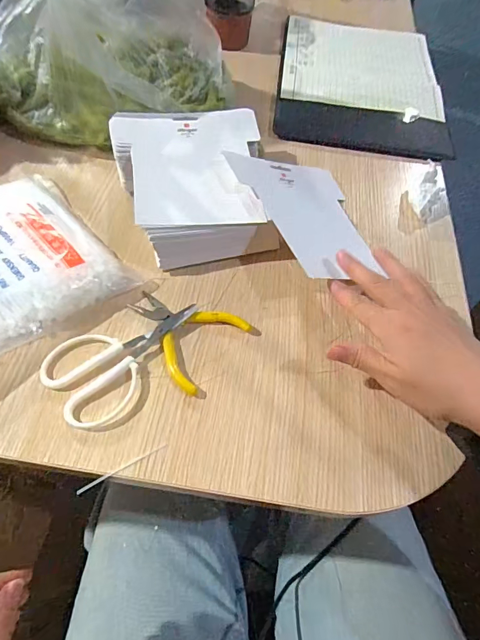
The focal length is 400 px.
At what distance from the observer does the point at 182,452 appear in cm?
32.7

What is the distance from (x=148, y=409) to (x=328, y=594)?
30.8 cm

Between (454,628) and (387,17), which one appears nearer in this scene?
(454,628)

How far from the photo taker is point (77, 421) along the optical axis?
0.334m

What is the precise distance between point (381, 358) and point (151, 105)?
0.409 m

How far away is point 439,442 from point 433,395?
0.081 meters

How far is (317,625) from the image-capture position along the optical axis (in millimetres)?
435

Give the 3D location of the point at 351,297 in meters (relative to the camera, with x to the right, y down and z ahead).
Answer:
(0.099, -0.020, 0.357)

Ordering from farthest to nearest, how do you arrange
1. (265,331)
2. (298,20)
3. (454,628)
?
1. (298,20)
2. (454,628)
3. (265,331)

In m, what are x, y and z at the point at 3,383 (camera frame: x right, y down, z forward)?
(-0.204, 0.055, 0.348)

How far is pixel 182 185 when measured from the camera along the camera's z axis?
1.389 ft

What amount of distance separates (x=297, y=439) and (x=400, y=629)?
256mm

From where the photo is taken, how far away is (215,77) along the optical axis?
1.708 ft

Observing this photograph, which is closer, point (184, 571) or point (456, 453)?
point (456, 453)

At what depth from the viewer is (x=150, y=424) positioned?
1.110ft

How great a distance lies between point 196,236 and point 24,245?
16.5cm

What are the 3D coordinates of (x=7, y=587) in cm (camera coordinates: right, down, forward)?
(-16.9, 19.4, 29.2)

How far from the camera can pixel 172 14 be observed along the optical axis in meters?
0.525

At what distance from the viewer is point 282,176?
469mm

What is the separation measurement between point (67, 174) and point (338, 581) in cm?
57.3

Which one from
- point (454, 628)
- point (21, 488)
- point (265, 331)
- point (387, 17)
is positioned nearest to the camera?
point (265, 331)

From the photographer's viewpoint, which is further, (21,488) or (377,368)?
(21,488)

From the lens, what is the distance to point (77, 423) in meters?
0.333
